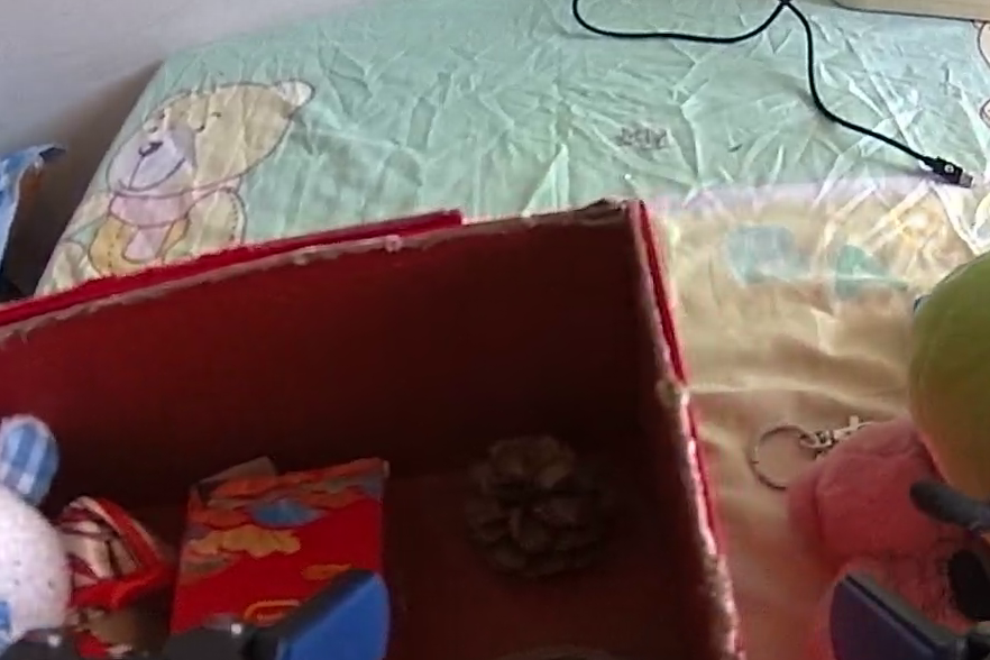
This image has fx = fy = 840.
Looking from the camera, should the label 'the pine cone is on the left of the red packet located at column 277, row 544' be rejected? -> Yes
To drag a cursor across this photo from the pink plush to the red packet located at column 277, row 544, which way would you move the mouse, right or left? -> Left
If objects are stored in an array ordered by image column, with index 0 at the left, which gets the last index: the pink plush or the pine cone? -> The pink plush
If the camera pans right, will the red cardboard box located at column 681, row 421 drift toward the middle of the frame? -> Yes
